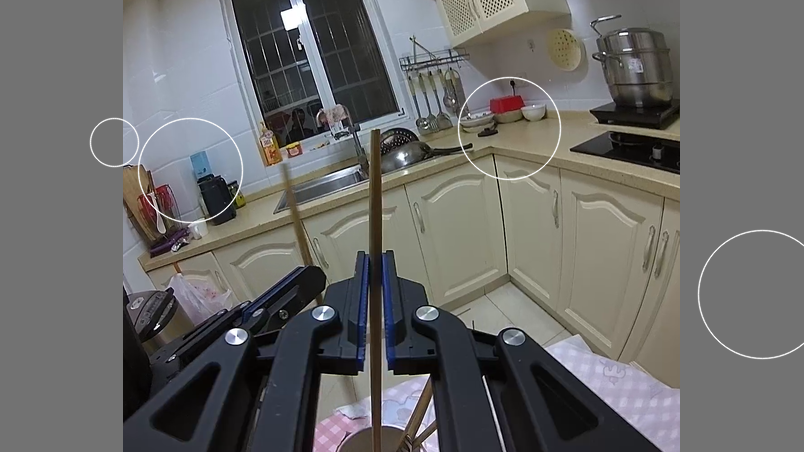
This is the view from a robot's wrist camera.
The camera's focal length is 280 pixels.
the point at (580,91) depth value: 43 in.
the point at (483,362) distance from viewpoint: 3 in.
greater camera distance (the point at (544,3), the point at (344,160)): The point at (344,160).
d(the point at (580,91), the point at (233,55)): 75 in.
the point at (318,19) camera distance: 51 in.
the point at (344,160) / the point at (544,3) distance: 53 in.
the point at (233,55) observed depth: 46 in.
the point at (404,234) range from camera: 46 in.
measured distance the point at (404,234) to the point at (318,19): 54 in.
